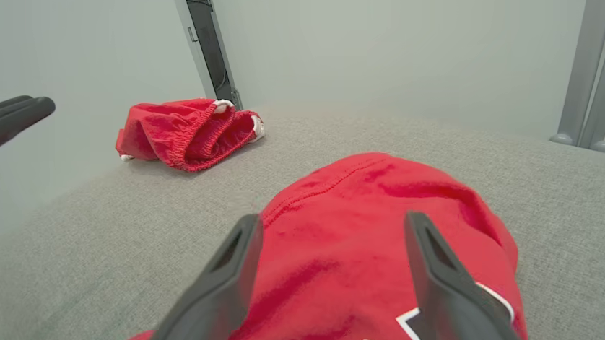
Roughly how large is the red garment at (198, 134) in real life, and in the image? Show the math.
Real size ≈ 17.3 cm
Opposite edges: (117, 141), (262, 129)
Size in the image = √((262 - 117)² + (141 - 129)²) = 145 px
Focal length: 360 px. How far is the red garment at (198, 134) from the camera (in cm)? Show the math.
Depth = focal length × real size / size in the image = 360 × 17.3 / 145 = 43.0 cm
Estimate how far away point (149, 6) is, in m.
0.793
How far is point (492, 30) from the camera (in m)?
0.618
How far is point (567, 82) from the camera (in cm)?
58.1
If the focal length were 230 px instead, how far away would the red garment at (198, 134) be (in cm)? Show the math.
Depth = focal length × real size / size in the image = 230 × 17.3 / 145 = 27.4 cm
